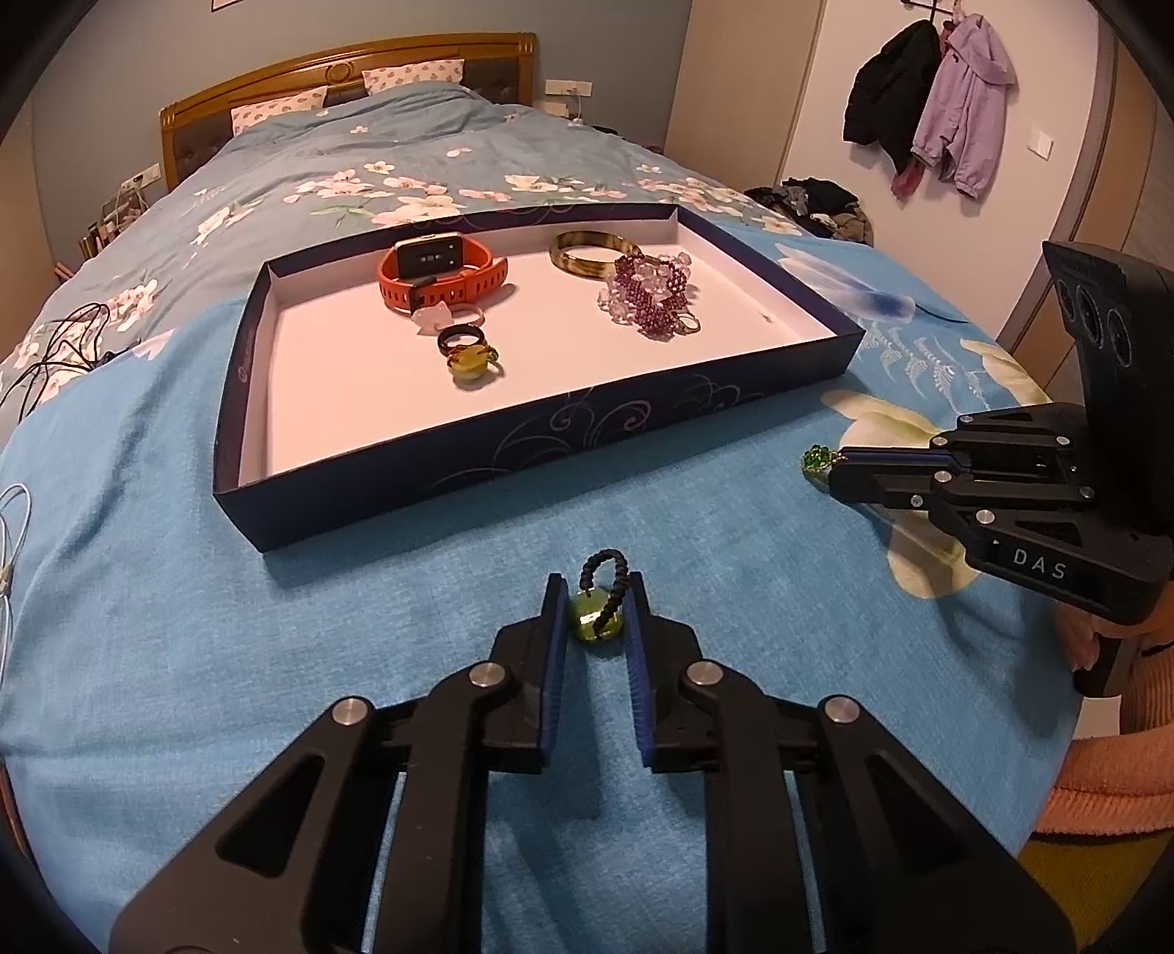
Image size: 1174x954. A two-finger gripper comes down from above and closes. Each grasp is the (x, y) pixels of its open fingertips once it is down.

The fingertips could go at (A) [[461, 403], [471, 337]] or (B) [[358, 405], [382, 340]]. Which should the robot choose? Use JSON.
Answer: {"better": "A", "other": "misses"}

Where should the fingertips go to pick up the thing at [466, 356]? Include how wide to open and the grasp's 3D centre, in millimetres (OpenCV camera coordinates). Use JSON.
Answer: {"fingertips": [[461, 398], [475, 340]], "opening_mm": 41, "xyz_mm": [-53, -46, 186]}

